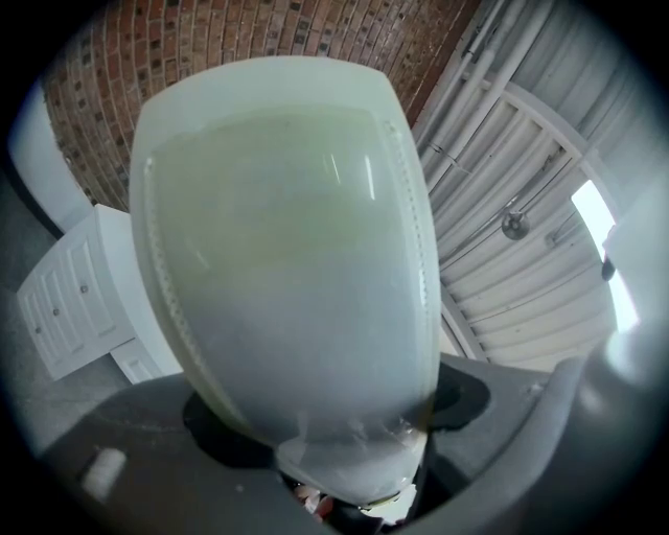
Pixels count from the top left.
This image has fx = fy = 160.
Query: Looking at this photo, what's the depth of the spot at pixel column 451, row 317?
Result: 4.7 feet
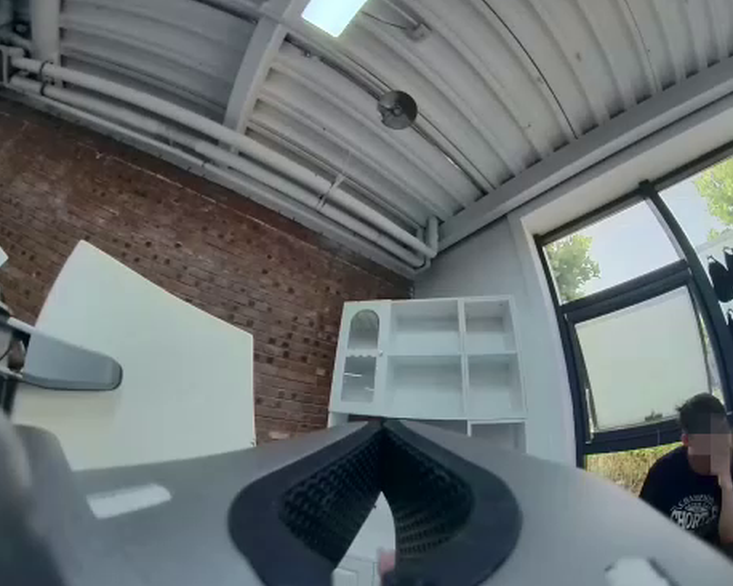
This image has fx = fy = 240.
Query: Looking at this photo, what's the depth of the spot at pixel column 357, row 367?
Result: 4.1 feet
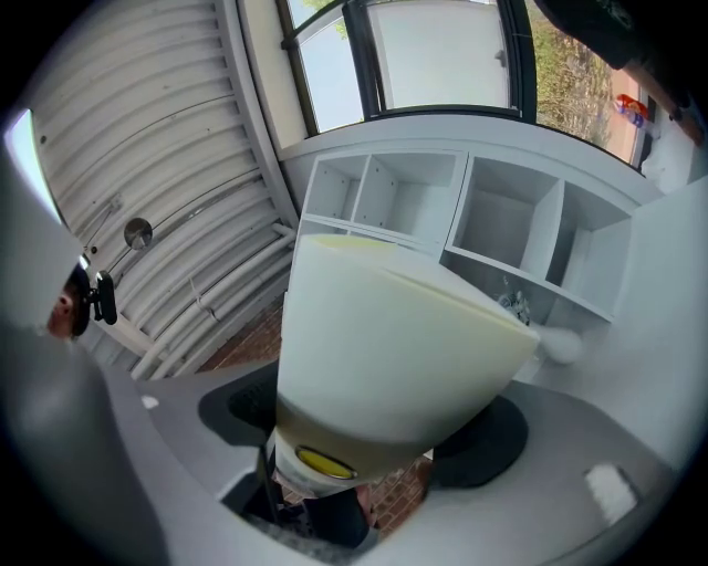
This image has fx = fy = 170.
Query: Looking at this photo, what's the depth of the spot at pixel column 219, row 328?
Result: 3.7 feet
